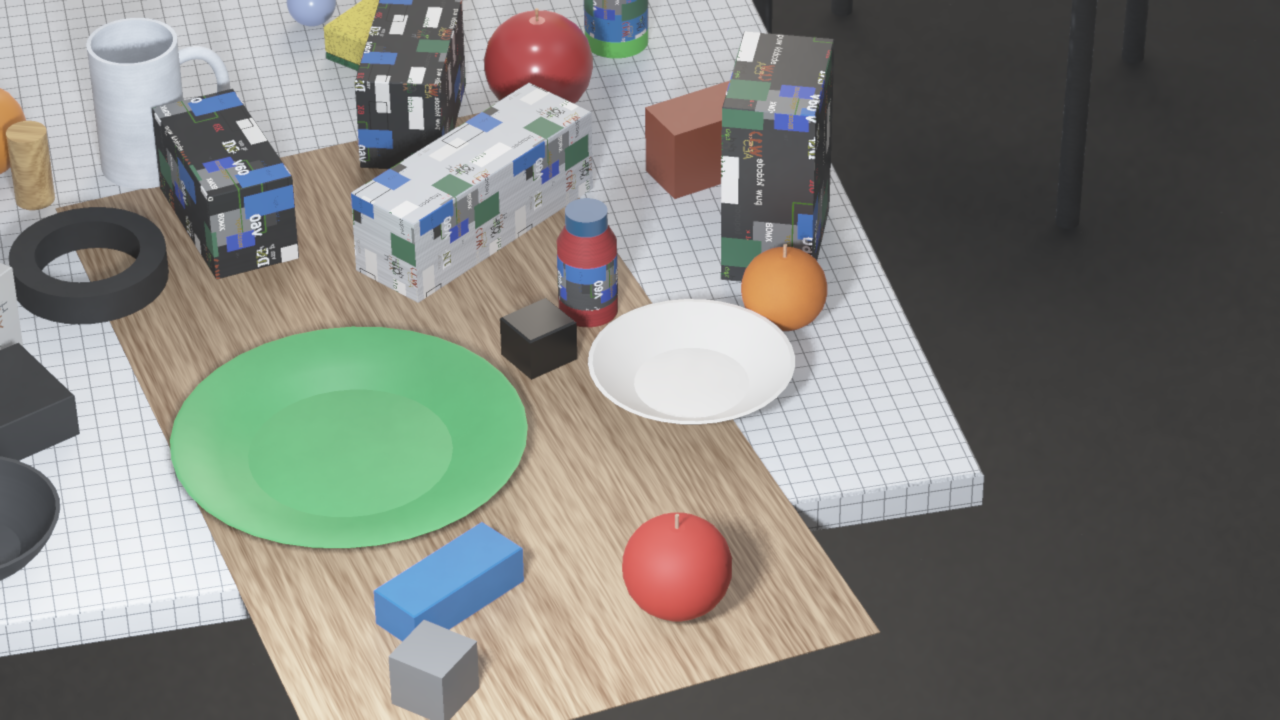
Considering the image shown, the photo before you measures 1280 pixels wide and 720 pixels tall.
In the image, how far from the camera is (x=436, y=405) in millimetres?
2425

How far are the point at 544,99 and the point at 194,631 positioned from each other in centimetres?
115.0

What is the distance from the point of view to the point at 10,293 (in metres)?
2.45

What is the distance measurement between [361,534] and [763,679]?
1.28 metres

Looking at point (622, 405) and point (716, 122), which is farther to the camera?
point (716, 122)

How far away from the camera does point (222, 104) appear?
102.59 inches

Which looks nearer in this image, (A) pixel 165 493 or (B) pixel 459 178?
(A) pixel 165 493

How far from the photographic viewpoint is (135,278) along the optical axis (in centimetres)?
251.5

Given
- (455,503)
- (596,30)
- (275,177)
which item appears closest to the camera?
(455,503)

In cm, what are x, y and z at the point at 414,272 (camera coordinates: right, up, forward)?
(-16.1, 6.2, 251.4)

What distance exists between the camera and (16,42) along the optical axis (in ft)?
9.24

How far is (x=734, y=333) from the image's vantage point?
2.48m

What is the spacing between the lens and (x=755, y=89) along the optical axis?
2.48 metres

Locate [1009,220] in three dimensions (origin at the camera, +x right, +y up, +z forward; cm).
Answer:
(43.6, 16.5, 416.2)

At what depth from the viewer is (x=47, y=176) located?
2619mm

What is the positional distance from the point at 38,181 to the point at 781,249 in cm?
56.4

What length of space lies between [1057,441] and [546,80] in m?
1.30
